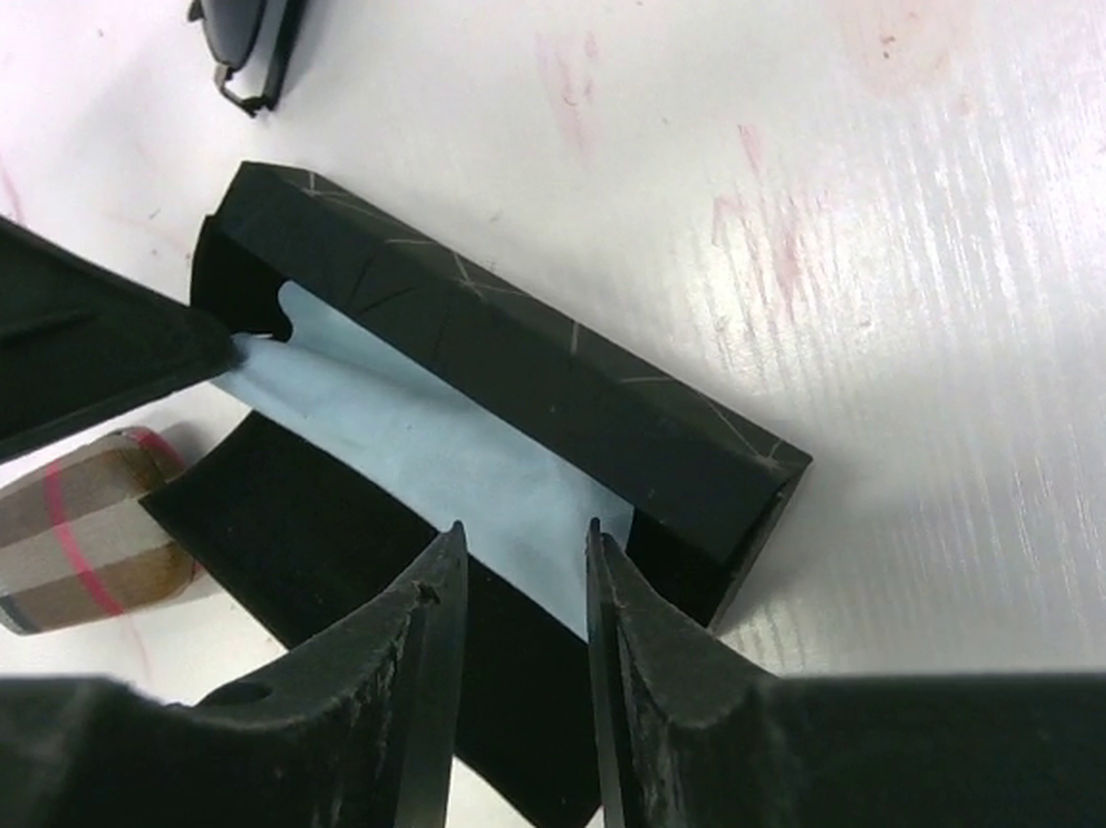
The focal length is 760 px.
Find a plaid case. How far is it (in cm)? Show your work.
Pixel: (64, 547)
Endpoints: (57, 461), (108, 616)
Apparent size = √((108 − 57)² + (616 − 461)²) = 163 px
Actual size ≈ 5.7 cm
Distance = focal length × actual size ÷ apparent size = 760 × 5.7 ÷ 163 = 26.6 cm
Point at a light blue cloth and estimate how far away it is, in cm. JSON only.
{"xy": [336, 384], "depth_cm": 19.9}
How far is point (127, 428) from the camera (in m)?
0.258
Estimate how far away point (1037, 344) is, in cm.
12.9
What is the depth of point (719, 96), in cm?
15.2
